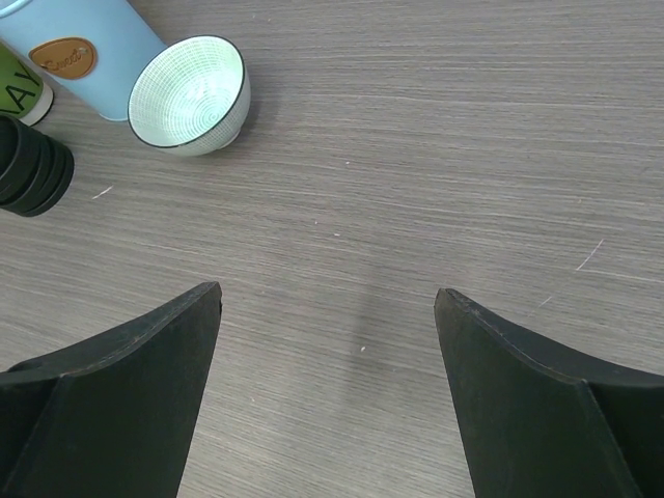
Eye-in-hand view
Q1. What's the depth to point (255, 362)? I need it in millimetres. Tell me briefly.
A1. About 309 mm from the camera.

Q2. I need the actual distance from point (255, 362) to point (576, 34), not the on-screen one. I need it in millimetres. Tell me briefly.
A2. Around 361 mm.

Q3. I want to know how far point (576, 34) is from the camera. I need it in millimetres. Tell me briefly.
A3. 320 mm or so.

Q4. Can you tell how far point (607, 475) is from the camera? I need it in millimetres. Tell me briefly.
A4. It's roughly 61 mm from the lens.

